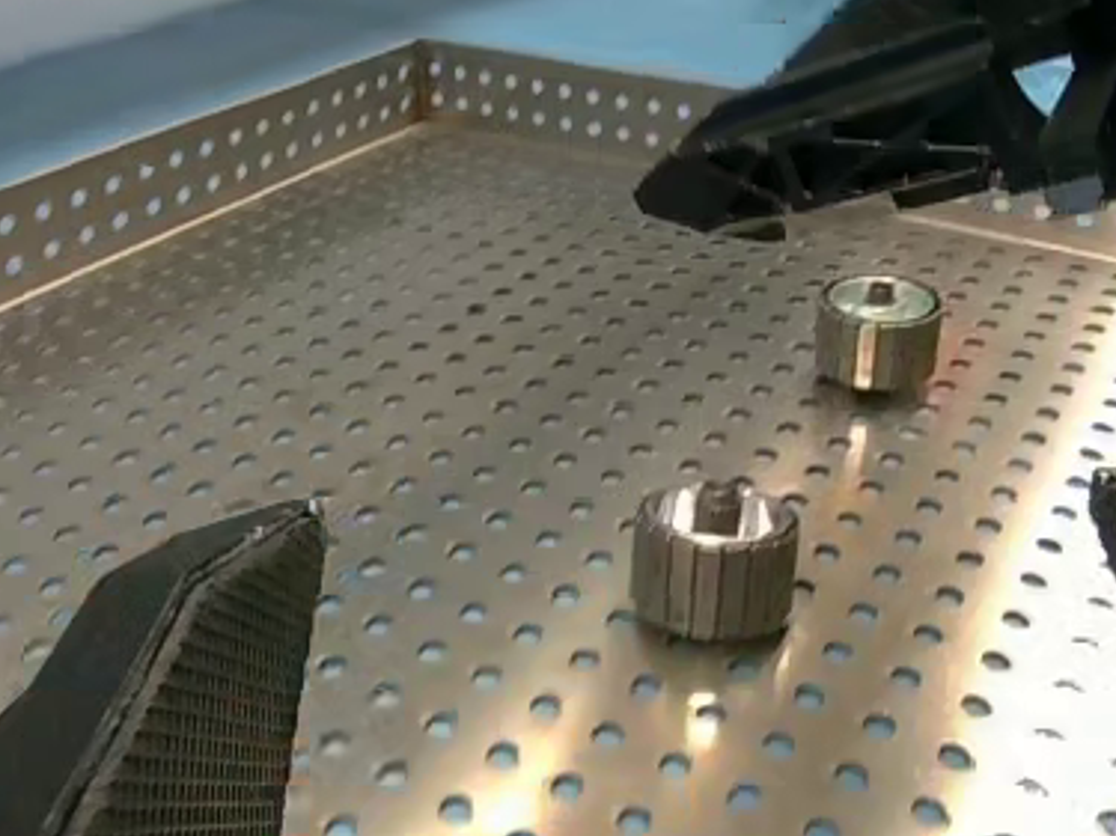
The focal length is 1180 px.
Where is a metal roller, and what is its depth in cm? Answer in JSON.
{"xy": [718, 548], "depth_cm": 23.4}
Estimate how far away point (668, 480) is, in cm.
29.5
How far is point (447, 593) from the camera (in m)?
0.26
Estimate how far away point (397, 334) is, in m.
0.36
